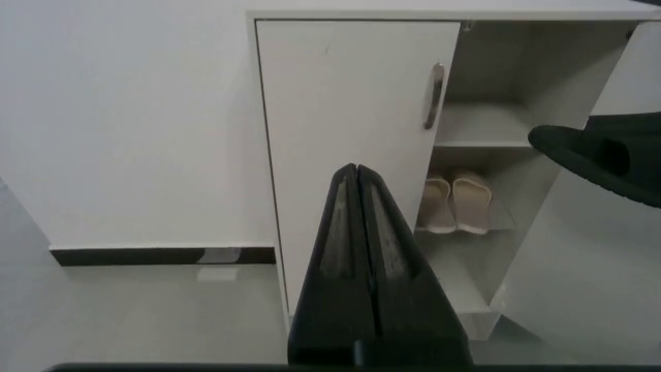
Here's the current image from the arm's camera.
Q: Determine whether the surface at [321, 188] is positioned farther from the camera than the surface at [256, 163].
A: No.
Q: How far are the surface at [201, 29] and the surface at [636, 300] from each other (m)?
A: 0.863
Q: How far back from the lens is the surface at [201, 29] (m)?
A: 0.597
